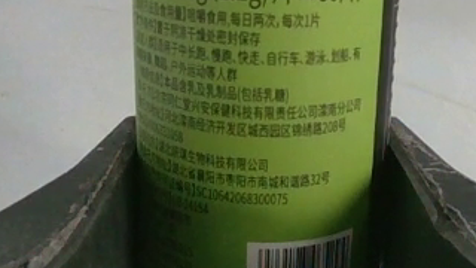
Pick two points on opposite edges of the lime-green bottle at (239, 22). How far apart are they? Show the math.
True size ≈ 4.6 cm
Opposite edges: (134, 22), (394, 22)
Apparent size = 394 - 134 = 260 px
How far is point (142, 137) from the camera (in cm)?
11.8
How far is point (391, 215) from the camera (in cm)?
12.4
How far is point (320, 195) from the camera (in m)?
0.108
